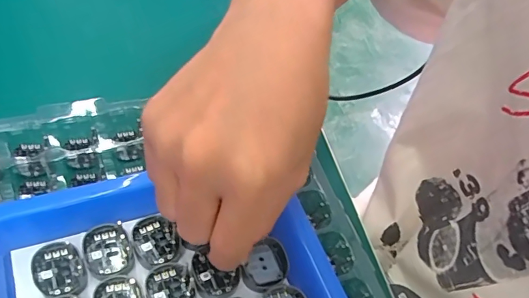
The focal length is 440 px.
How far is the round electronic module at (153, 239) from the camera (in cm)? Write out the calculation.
Endpoints: (149, 216), (163, 264)
Real size ≈ 2.8 cm
Size in the image = √((163 − 149)² + (264 − 216)²) = 50 px
Distance = focal length × real size / size in the image = 440 × 2.8 / 50 = 24.6 cm
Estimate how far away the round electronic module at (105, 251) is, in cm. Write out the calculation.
Endpoints: (101, 225), (113, 275)
Real size ≈ 2.8 cm
Size in the image = √((113 − 101)² + (275 − 225)²) = 51 px
Distance = focal length × real size / size in the image = 440 × 2.8 / 51 = 24.2 cm
